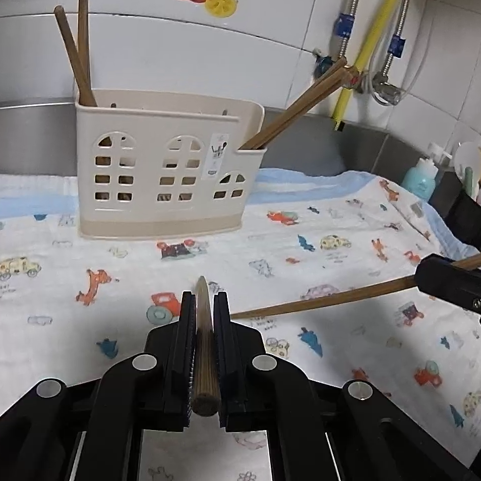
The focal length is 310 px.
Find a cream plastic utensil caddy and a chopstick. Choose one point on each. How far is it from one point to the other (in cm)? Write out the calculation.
Cream plastic utensil caddy: pixel (164, 168), depth ≈ 28.6 cm
Chopstick: pixel (338, 75), depth ≈ 22.7 cm
Difference across the image ≈ 16.9 cm
Depth difference = 28.6 - 22.7 = 5.9 cm
Distance = √(difference across the image² + depth difference²) = √(16.9² + 5.9²) = 17.9 cm
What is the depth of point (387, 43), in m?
0.443
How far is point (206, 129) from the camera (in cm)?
27.2
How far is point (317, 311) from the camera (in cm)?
29.3
